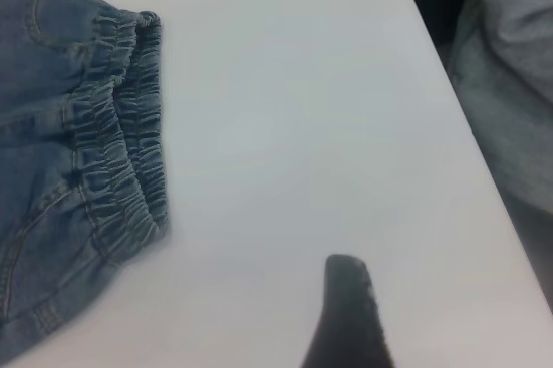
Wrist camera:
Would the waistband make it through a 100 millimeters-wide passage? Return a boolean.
true
